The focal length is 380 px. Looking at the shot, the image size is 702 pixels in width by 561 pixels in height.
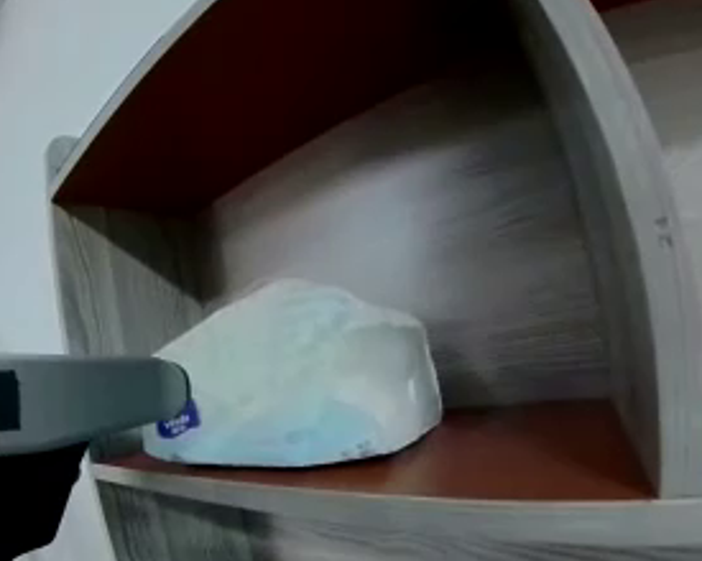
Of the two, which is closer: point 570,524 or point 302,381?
point 570,524

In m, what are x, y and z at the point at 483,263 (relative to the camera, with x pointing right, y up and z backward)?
(0.075, 0.011, -0.225)

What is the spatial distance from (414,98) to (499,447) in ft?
0.71

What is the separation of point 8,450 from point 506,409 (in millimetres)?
229

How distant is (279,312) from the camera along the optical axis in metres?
0.16

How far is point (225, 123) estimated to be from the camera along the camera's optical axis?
0.24 meters

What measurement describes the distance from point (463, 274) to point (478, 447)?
116 mm

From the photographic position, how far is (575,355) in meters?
0.19

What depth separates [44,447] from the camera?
10.0 cm

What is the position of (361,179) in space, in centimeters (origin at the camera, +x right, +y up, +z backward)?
(0.8, 6.8, -27.1)

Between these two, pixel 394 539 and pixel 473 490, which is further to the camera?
pixel 394 539

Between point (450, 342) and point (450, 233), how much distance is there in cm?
6.5

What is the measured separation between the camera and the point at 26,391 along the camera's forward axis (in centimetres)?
9.8

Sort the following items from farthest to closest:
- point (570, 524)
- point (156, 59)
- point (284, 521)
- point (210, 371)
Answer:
1. point (284, 521)
2. point (156, 59)
3. point (210, 371)
4. point (570, 524)

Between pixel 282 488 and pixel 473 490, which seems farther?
pixel 282 488

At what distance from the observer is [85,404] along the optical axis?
0.11m

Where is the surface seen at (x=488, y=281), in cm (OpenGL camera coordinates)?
(7.8, 0.1, -22.2)

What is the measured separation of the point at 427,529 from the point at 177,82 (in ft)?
0.77

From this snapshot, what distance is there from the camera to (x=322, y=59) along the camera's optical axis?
21.2 centimetres

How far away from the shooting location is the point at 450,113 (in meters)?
0.24

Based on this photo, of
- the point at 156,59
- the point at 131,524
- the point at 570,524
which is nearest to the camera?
the point at 570,524

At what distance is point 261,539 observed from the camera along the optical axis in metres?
0.29

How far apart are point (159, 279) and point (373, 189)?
0.19 m
